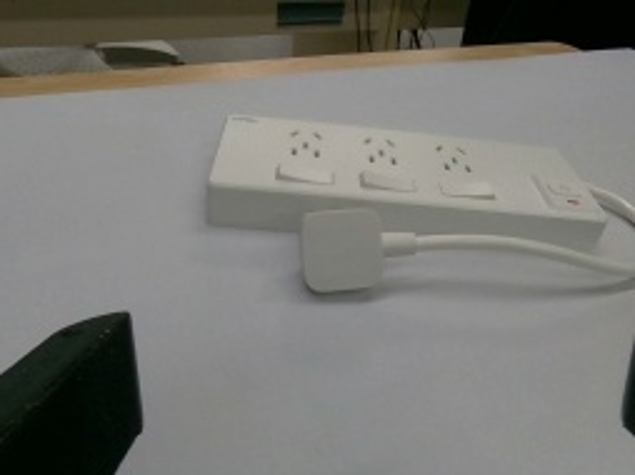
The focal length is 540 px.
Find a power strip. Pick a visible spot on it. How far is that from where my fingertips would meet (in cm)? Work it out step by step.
Where the fingertips would meet: at (371, 336), depth ≈ 11.4 cm
Power strip: at (441, 183), depth ≈ 29.4 cm
Forward = object depth − fingertip depth = 29.4 − 11.4 = 18.0 cm
Right of the fingertips ≈ 5.3 cm
Down from the fingertips ≈ -7.1 cm
Total distance = √(forward² + right² + down²) = √(18.0² + 5.3² + (-7.1)²) = 20.1 cm
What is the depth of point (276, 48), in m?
2.233
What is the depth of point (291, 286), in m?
0.254
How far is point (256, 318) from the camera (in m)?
0.236
